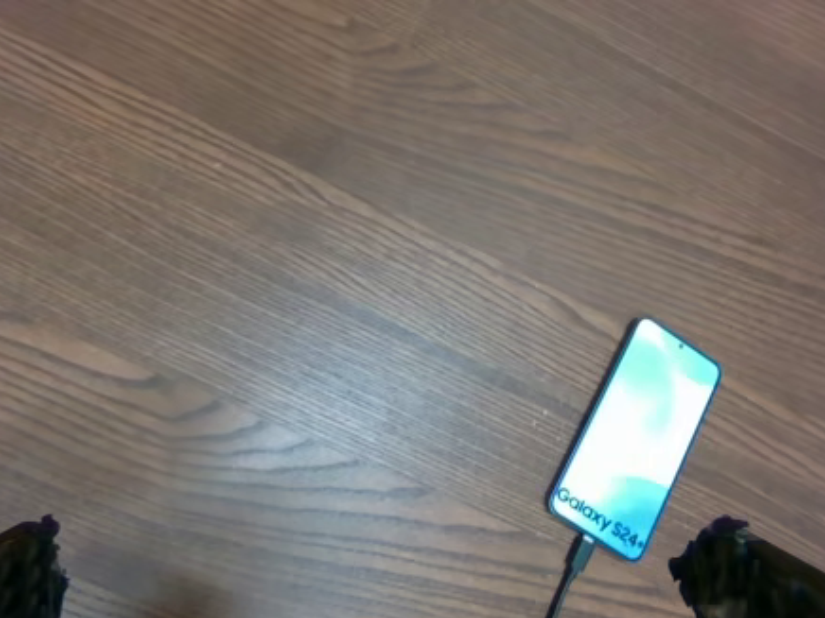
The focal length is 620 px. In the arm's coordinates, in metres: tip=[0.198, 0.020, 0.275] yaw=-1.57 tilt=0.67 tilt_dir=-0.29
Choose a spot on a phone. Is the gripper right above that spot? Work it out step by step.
Phone: at (612, 488)
Spot straight below the gripper: (244, 480)
Offset right in the picture ~ 0.243 m
Offset up in the picture ~ -0.004 m
Picture right, in the arm's axes = (cos(yaw), sin(yaw)) = (cos(-1.57), sin(-1.57)) = (0.001, -1.000)
Picture up, in the arm's axes = (-sin(yaw), cos(yaw)) = (1.000, 0.001)
Move = offset right * picture right + offset up * picture up = 0.243 * (0.001, -1.000) + (-0.004) * (1.000, 0.001) = (-0.004, -0.243) m
Goal = tip + move = (0.198, 0.020) + (-0.004, -0.243) = (0.194, -0.223) m
Distance to move = sqrt((-0.004)**2 + (-0.243)**2) = 0.243 m
Lined up (within 0.02 m)? 0.243 >= 0.02, so no
